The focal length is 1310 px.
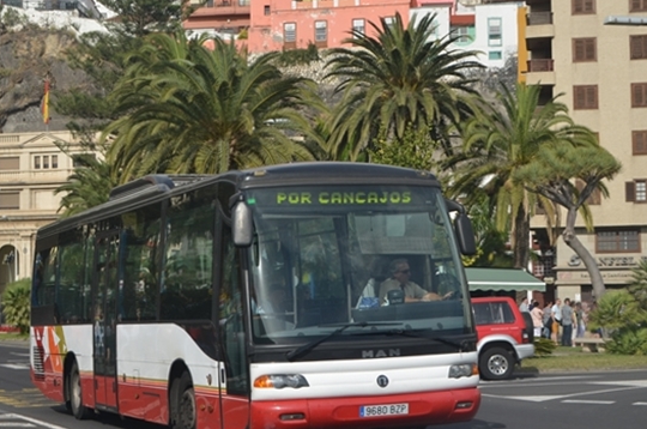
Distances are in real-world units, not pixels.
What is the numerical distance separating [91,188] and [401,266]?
51840 mm

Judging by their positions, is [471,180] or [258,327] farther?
[471,180]

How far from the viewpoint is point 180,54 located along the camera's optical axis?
1707 inches

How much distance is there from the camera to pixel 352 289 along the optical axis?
1320 cm

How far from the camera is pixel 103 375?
18.4 m

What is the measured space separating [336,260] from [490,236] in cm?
4330

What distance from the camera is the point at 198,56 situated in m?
39.4

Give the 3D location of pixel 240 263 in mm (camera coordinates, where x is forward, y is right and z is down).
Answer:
(13369, -853, 497)

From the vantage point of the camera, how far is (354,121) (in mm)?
45083

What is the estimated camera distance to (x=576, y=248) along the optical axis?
4543 cm

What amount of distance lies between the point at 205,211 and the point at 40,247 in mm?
9837

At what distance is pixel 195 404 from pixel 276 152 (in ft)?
76.9

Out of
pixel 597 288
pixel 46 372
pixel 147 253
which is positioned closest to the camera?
pixel 147 253

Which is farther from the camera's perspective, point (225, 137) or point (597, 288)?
point (597, 288)

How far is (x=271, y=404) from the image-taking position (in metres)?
12.9

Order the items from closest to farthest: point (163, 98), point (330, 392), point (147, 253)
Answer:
point (330, 392)
point (147, 253)
point (163, 98)

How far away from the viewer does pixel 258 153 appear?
126 feet

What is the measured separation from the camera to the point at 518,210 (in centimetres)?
5009

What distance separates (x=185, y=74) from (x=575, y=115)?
119ft

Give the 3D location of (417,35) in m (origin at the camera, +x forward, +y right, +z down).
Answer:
(45.30, 3.26, -6.21)

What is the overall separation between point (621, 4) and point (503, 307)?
44.0 m

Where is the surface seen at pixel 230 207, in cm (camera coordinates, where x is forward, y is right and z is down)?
(1383, -98, -7)

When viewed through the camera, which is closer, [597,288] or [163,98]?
[163,98]
